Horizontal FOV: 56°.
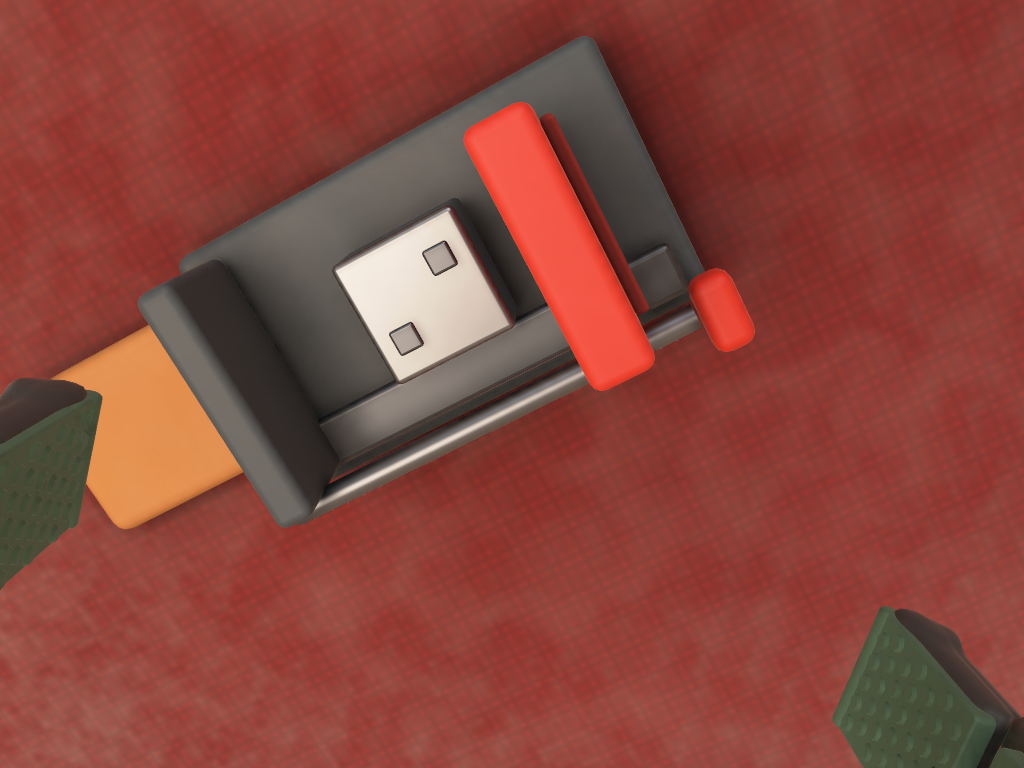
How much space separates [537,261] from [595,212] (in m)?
0.052

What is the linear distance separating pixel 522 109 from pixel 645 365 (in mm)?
99

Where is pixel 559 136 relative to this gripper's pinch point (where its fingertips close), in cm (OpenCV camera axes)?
(2.2, -12.6, 19.7)

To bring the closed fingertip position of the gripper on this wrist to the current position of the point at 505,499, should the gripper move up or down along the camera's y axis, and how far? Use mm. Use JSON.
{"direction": "down", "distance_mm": 31}

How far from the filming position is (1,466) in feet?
0.419

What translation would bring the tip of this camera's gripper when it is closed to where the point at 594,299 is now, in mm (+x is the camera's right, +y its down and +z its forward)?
(33, -61, 168)

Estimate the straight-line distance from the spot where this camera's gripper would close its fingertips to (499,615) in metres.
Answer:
0.381

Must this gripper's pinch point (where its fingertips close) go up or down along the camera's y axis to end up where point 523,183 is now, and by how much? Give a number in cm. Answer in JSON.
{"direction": "up", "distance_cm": 10.0}

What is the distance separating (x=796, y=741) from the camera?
554 millimetres

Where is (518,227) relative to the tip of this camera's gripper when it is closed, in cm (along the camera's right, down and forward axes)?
(0.7, -8.5, 16.2)

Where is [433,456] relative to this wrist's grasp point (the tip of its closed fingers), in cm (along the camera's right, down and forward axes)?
(-3.0, 0.1, 25.5)

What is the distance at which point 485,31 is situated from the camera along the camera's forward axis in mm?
449

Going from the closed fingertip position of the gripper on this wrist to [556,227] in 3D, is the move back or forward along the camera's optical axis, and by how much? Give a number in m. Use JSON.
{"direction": "forward", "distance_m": 0.162}

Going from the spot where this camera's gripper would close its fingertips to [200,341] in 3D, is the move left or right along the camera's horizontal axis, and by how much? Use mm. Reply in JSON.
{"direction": "left", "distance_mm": 122}

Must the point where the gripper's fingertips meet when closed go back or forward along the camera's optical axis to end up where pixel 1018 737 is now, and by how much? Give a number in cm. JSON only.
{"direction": "back", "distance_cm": 3.2}

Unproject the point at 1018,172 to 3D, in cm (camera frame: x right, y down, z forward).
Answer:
(24.4, -10.2, 46.1)

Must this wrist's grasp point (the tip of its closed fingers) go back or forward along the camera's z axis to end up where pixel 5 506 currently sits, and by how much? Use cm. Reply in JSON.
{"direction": "back", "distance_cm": 3.4}

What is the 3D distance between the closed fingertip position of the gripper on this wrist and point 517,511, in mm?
352

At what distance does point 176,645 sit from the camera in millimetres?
546

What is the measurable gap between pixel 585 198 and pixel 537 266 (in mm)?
52
